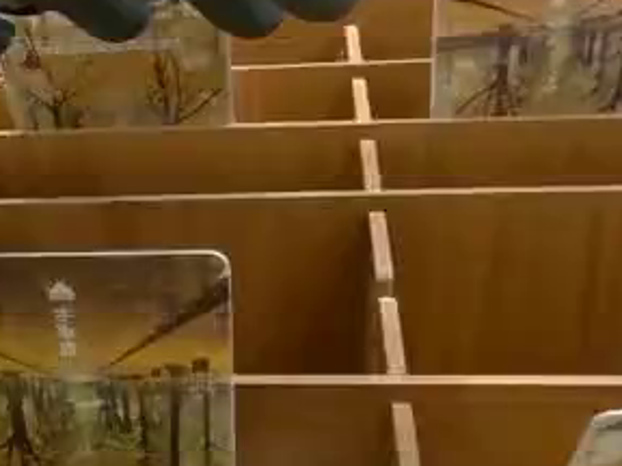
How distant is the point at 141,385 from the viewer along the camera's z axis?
15.0 cm

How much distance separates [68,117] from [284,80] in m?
0.06

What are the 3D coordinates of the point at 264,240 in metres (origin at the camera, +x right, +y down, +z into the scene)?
(-0.011, 0.002, 0.205)

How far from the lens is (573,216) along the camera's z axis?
0.21 metres

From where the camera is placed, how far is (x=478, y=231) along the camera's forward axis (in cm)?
20.6

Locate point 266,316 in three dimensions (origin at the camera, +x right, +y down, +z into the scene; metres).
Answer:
(-0.011, 0.019, 0.210)

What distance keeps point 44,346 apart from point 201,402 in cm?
2.8

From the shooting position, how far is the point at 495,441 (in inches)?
6.76

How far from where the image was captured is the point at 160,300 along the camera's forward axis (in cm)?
14.3

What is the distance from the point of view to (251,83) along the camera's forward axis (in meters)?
0.24

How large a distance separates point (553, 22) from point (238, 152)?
0.08 metres

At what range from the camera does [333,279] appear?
0.21 meters

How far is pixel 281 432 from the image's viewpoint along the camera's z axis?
170 millimetres

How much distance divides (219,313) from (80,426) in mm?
33

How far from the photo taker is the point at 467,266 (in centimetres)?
20.9

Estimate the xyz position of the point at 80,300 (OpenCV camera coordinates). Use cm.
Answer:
(-3.6, 1.1, 14.2)

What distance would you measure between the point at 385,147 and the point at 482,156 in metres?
0.02

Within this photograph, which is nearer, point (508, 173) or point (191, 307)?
point (191, 307)

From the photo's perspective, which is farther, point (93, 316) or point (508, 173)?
point (508, 173)
